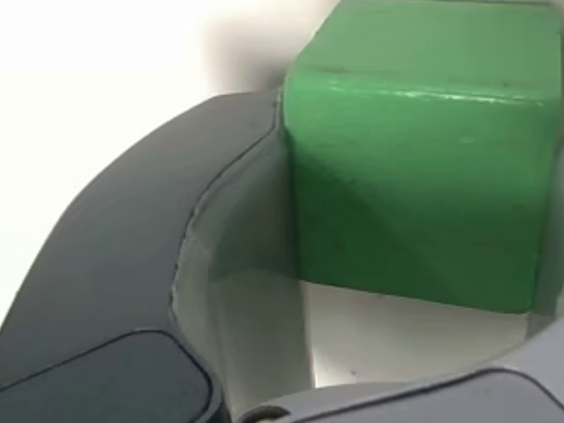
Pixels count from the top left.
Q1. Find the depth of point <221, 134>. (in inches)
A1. 4in

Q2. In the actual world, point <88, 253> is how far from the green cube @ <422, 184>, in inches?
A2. 2in

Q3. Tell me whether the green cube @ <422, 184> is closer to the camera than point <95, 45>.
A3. yes

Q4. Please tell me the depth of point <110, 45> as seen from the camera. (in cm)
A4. 17cm

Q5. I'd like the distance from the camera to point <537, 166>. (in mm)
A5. 99mm

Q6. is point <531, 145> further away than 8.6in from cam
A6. no

